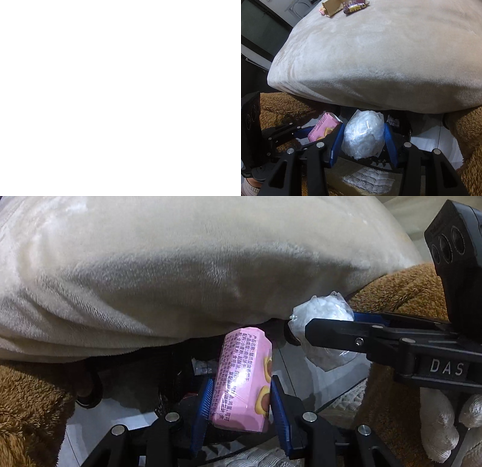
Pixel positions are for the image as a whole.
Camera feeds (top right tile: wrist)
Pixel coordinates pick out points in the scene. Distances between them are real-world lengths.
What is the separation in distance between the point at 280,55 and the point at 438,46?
1.629 ft

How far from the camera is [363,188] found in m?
0.233

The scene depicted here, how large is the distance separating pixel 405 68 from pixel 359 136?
0.308 ft

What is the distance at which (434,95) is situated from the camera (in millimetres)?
131

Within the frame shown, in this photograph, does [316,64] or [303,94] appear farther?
[303,94]

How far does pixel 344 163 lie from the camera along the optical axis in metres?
0.386

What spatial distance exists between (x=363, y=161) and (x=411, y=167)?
56.2 cm

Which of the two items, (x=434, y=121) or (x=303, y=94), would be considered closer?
(x=303, y=94)

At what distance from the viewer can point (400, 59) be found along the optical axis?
116mm

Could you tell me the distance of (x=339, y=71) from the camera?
0.153m

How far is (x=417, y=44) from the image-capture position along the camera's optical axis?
0.348 ft

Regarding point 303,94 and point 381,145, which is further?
point 303,94

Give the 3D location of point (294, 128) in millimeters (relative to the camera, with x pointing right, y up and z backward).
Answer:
(-120, -54, -151)

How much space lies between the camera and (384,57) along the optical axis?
124 mm

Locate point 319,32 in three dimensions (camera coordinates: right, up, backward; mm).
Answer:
(-105, 162, -202)

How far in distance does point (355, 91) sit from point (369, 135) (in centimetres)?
10.1

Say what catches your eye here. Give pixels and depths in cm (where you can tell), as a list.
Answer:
- pink packet (323, 129): 14.3 cm
- crumpled clear plastic bag (364, 134)

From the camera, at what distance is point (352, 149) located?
0.097 metres
